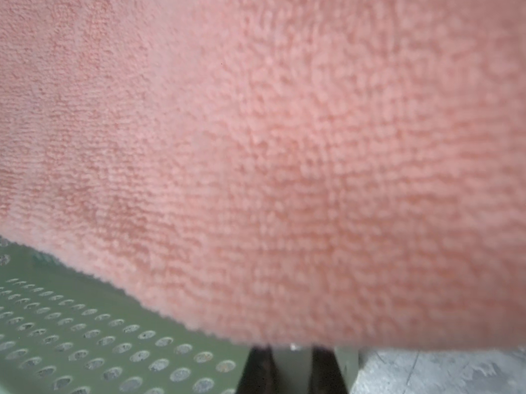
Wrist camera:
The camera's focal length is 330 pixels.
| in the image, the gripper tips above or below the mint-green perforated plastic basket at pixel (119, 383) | Above |
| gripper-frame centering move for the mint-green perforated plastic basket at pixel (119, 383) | Left: 7.1 centimeters / down: 5.8 centimeters |
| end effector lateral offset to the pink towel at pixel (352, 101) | Right: 1.2 centimeters |
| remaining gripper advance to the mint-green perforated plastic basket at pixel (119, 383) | 2.4 centimeters |
